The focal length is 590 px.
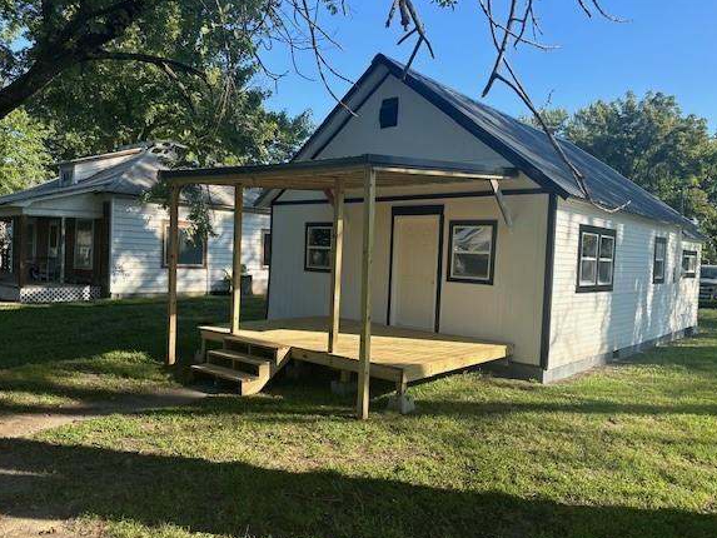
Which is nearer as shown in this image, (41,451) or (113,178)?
(41,451)

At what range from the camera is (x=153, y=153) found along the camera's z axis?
1862 cm

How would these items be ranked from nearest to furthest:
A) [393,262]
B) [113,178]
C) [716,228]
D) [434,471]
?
[434,471] < [393,262] < [113,178] < [716,228]

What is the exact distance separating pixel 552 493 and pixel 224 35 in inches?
268

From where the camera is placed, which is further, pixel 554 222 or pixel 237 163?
pixel 237 163

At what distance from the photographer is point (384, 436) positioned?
5.79 metres

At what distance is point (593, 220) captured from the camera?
9.44 m

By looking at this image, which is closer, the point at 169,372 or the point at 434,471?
the point at 434,471

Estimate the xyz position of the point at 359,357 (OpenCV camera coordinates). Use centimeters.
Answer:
(2, 97, 652)

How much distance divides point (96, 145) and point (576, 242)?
2787 cm

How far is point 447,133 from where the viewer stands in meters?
9.80

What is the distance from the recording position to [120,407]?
670 centimetres

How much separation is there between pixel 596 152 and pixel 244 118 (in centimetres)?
3269

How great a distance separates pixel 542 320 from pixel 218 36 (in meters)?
5.98

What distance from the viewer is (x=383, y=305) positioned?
34.4 ft

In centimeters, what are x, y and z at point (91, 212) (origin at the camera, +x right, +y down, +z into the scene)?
(-770, -165, 1732)

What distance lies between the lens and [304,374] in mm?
8532

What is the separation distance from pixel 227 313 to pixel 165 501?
1083 cm

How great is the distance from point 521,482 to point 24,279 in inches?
626

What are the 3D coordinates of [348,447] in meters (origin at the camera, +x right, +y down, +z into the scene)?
(-0.09, 1.64, 5.44)

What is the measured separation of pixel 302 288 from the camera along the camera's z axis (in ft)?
39.6

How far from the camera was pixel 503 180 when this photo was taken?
8820 millimetres

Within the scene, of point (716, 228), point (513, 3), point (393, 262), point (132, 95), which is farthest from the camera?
point (716, 228)
